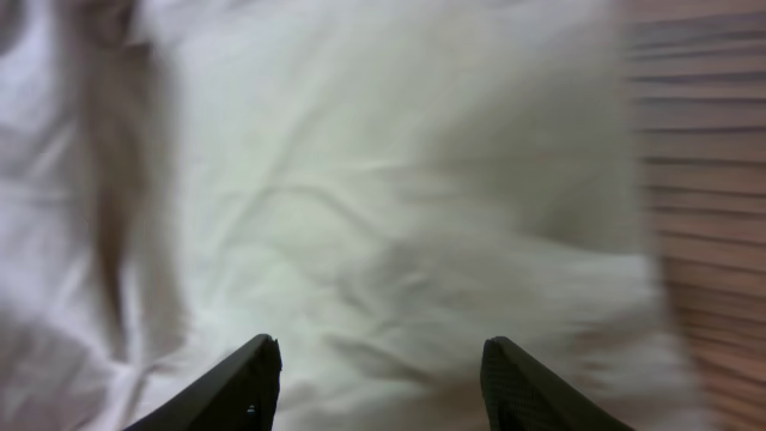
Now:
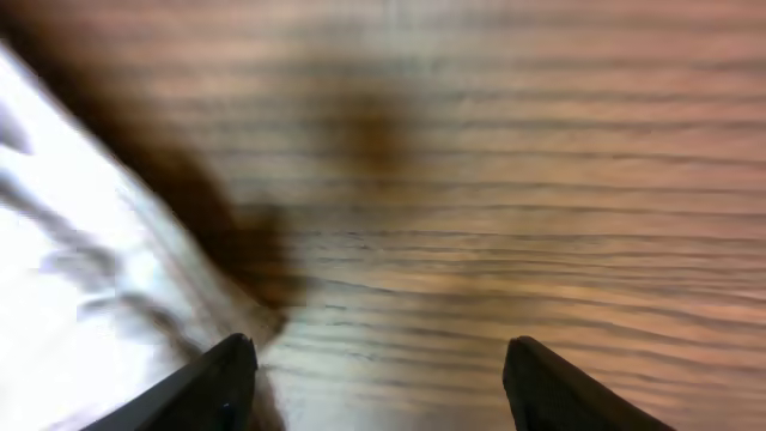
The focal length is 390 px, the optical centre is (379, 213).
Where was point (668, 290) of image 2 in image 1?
out of view
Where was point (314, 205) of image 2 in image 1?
[696, 284]
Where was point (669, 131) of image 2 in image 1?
out of view
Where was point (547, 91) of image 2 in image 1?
out of view
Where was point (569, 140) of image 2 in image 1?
out of view
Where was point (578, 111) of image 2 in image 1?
out of view
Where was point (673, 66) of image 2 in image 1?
out of view
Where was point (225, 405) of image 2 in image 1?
on the gripper
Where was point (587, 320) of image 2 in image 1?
out of view
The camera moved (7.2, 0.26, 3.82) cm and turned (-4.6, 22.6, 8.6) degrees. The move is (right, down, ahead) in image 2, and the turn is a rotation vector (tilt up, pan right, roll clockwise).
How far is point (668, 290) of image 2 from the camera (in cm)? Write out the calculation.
Match in image 1: out of view, so can't triangulate
Depth ≈ 13.9 cm
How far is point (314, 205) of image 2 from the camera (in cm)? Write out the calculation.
Match in image 1: (696, 284)
Lens distortion: small
Without the rotation = (696, 284) rotated by (4.6, -22.6, -8.6) degrees = (497, 213)
Shift in x = 497 − 314 = 183 px
Pixels from centre = 497 − 379 = 118 px
Depth = (focal length × move right − pixels from centre × move ahead) / shift = (390 × 7.2 − 118 × 3.82) / 183 = (2808 − 450.76) / 183 = 2357.24 / 183 = 12.9 cm
